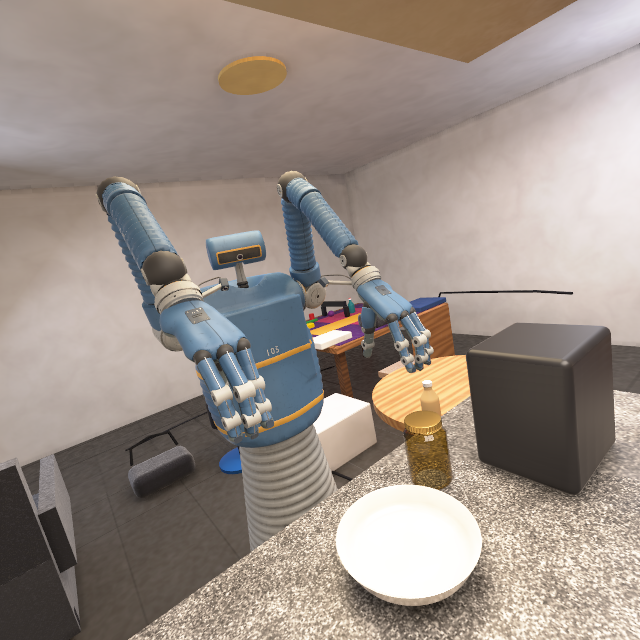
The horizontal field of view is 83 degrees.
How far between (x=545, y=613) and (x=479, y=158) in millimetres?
4721

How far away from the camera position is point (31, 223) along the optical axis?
3.67 meters

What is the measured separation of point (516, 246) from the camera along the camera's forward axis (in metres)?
4.26

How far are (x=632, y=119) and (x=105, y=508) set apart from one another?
213.30 inches

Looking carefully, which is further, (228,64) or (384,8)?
(228,64)

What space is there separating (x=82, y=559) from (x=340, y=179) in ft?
18.72

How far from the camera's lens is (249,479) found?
1.44 meters

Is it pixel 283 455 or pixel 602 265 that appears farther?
pixel 602 265

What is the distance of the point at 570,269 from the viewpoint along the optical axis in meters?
3.89

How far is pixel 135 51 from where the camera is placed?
185.2 cm

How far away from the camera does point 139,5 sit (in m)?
1.55

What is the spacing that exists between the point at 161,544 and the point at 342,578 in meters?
2.04

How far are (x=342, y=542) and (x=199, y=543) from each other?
6.155ft

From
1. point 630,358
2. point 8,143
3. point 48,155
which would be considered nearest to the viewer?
point 8,143

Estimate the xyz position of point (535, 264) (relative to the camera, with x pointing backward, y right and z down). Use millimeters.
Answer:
(-4148, 2468, -636)

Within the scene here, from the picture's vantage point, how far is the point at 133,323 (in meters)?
4.26

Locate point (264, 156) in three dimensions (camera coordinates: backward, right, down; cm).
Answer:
(-416.9, -63.9, -188.2)

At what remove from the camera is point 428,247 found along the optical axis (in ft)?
17.05

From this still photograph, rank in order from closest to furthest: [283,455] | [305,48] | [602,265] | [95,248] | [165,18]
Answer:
[283,455] < [165,18] < [305,48] < [602,265] < [95,248]

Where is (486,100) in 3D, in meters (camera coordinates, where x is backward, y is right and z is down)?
(-3.751, 1.725, -2.274)

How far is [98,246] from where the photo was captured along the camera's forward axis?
158.31 inches

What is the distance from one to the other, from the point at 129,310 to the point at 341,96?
10.540 feet

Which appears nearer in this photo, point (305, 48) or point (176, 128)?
point (305, 48)
